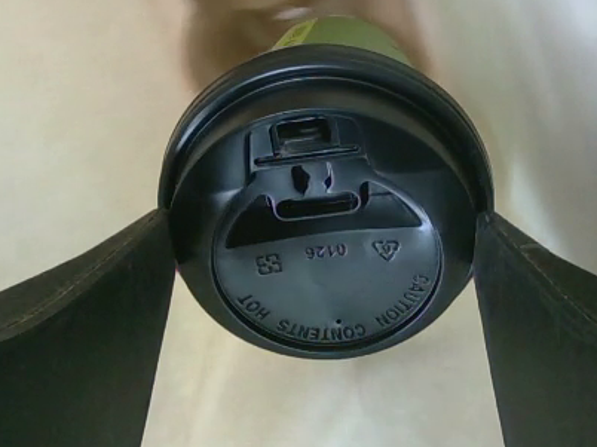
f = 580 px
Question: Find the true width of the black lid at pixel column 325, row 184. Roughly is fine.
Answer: 8 cm.

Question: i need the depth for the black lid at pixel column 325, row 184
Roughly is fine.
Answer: 13 cm.

